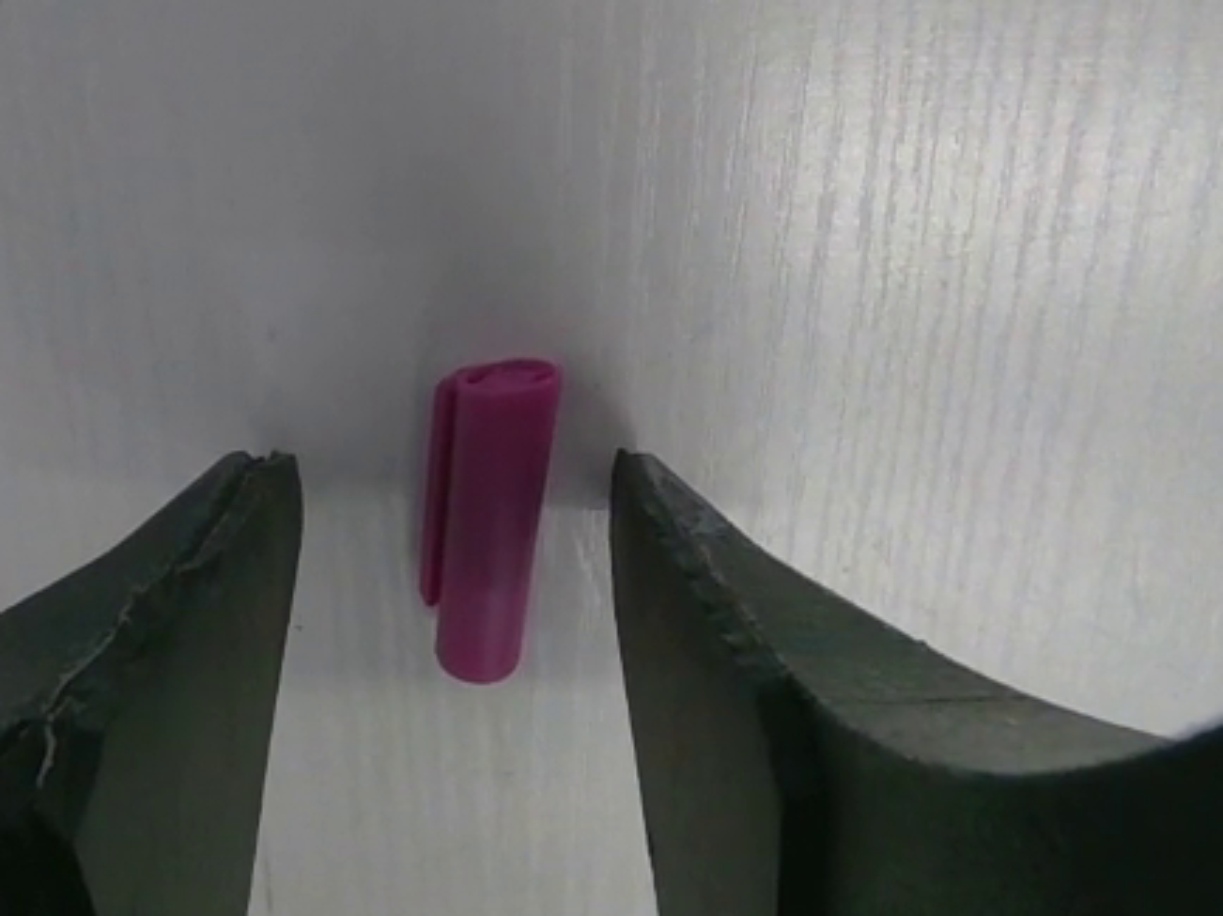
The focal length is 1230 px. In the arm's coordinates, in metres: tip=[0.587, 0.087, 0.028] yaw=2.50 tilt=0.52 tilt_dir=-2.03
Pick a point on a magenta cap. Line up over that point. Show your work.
Magenta cap: pixel (500, 398)
Where the gripper would land: (449, 451)
Error right in the image ≈ 0.006 m
Error up in the image ≈ 0.007 m
Image right, in the arm's axes = (cos(yaw), sin(yaw)) = (cos(2.50), sin(2.50)) = (-0.801, 0.598)
Image up, in the arm's axes = (-sin(yaw), cos(yaw)) = (-0.598, -0.801)
Move = error right × image right + error up × image up = 0.006 × (-0.801, 0.598) + 0.007 × (-0.598, -0.801) = (-0.009, -0.002) m
New position = tip + move = (0.587, 0.087) + (-0.009, -0.002) = (0.578, 0.085) m
Distance to move = √((-0.009)² + (-0.002)²) = 0.009 m
Lined up already (within 0.02 m)? 0.009 < 0.02, so yes
